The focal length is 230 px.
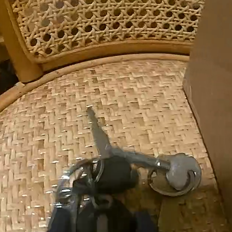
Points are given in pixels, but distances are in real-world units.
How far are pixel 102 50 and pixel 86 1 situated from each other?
2.30 inches

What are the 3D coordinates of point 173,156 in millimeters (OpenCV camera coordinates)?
(39, 26, 148)

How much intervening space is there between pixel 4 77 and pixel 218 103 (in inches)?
7.64

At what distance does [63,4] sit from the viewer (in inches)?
7.23

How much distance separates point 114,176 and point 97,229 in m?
0.034

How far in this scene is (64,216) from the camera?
0.104 meters

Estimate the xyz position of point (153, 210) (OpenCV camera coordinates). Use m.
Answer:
(0.024, 0.057, 0.132)

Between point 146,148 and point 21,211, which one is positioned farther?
point 146,148

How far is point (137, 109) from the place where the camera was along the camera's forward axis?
0.189 m

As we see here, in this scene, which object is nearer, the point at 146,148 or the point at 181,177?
the point at 181,177

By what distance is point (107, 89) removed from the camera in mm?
204

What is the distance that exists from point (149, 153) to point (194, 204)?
0.158 ft

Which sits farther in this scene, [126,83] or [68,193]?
[126,83]

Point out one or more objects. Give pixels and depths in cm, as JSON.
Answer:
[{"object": "round black fob", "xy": [103, 228], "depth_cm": 9.8}]

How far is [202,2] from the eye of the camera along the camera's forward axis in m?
0.210

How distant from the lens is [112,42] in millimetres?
232

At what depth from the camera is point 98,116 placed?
181mm

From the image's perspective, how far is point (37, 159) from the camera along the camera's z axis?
15.3cm
